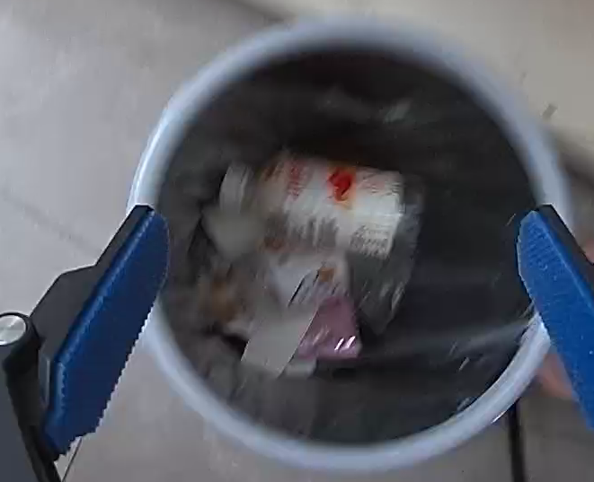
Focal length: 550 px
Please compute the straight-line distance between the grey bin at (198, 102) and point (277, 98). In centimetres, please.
approx. 7cm
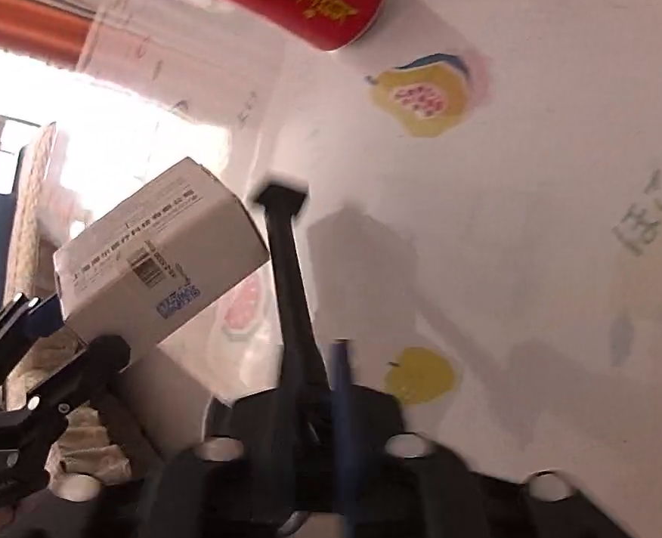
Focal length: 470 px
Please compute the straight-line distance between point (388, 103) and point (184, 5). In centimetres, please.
approx. 38cm
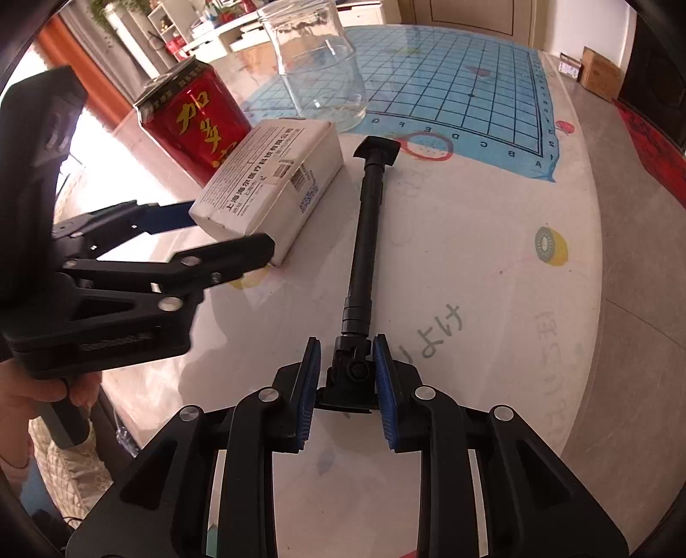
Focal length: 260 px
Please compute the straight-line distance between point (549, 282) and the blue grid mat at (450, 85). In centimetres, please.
approx. 21cm
